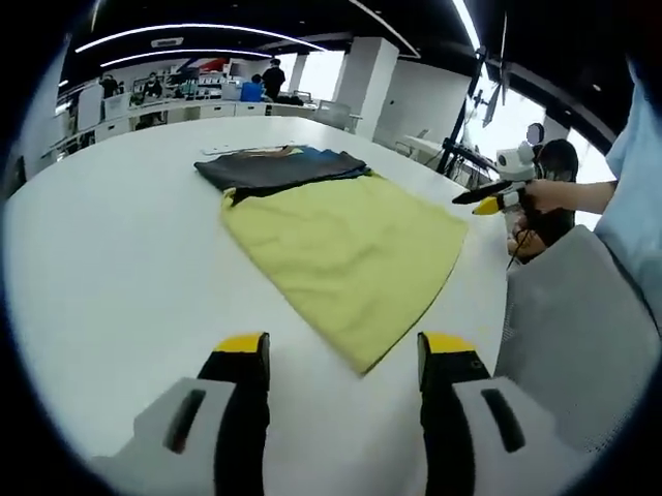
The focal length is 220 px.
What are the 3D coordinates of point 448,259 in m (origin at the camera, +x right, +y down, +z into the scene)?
(0.144, 0.022, 0.268)

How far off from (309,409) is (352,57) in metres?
4.792

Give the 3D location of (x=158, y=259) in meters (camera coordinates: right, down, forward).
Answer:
(-0.168, 0.015, 0.148)

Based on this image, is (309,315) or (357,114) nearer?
(309,315)

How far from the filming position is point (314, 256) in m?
0.207

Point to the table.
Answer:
(114, 270)

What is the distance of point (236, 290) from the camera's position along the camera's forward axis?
0.155 meters

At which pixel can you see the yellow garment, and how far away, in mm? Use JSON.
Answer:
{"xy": [345, 254], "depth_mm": 221}

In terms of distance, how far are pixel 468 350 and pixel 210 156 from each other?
492mm

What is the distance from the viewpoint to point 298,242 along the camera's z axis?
218 millimetres

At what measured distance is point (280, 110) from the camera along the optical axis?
224.7 cm

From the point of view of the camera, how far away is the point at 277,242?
8.24 inches

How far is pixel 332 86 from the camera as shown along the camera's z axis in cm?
422.1

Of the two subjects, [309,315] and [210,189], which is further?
[210,189]

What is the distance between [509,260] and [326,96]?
215.36 inches

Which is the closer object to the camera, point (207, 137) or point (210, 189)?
point (210, 189)

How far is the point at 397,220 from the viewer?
1.032 ft

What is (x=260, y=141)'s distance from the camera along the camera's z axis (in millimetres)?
510

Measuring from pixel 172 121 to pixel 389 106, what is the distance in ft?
14.812
